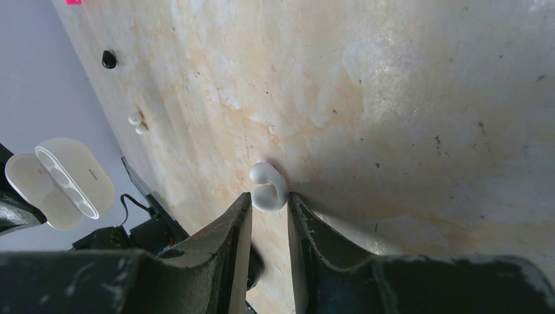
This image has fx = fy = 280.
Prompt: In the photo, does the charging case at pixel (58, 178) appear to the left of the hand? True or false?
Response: True

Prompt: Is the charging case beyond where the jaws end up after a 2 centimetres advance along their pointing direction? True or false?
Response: True

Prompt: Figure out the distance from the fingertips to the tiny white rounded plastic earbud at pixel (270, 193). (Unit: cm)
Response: Roughly 0.4 centimetres

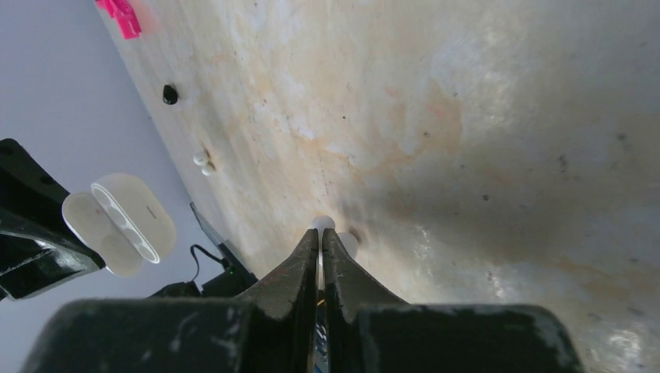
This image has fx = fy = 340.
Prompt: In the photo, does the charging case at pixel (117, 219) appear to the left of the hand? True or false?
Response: True

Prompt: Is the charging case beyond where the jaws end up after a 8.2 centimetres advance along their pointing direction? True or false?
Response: False

